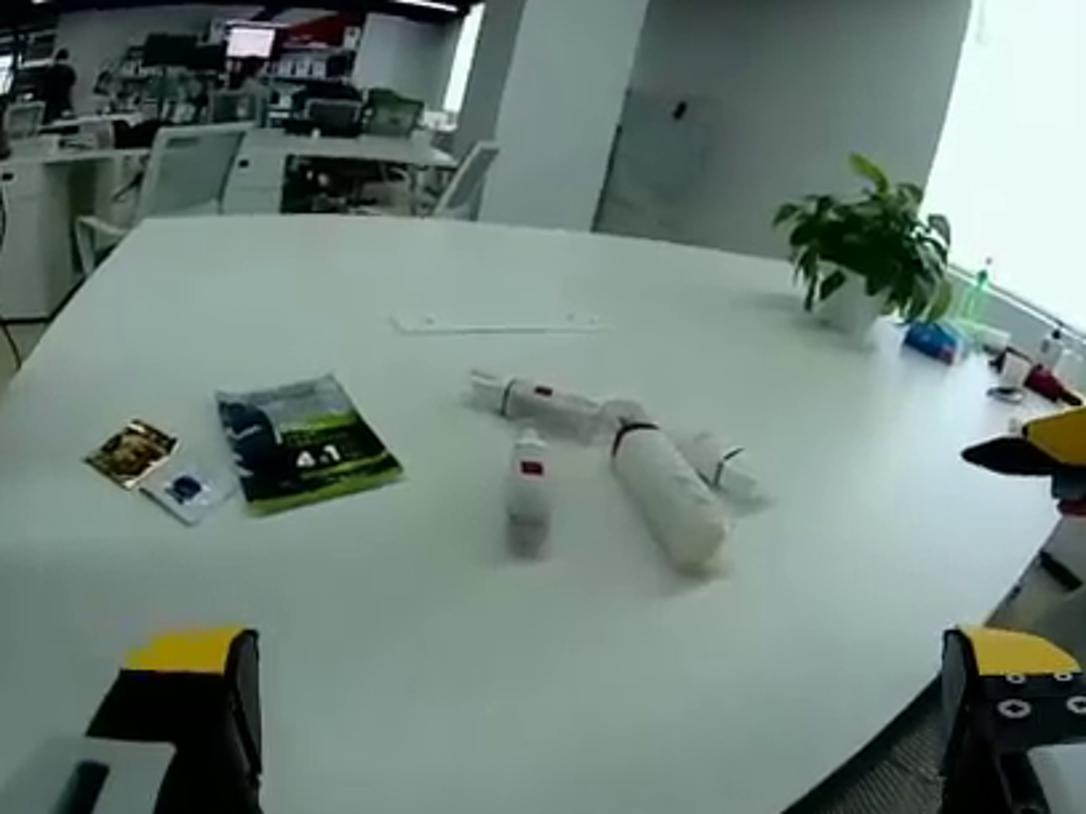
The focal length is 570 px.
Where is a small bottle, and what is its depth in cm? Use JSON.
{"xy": [569, 415], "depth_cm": 48.6}
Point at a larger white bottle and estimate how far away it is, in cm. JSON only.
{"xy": [681, 513], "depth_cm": 37.4}
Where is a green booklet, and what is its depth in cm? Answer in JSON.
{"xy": [302, 441], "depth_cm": 38.6}
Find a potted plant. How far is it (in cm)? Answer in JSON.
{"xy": [871, 260], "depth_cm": 99.3}
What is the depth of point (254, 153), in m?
1.839
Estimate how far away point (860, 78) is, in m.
2.427
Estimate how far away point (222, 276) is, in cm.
64.1
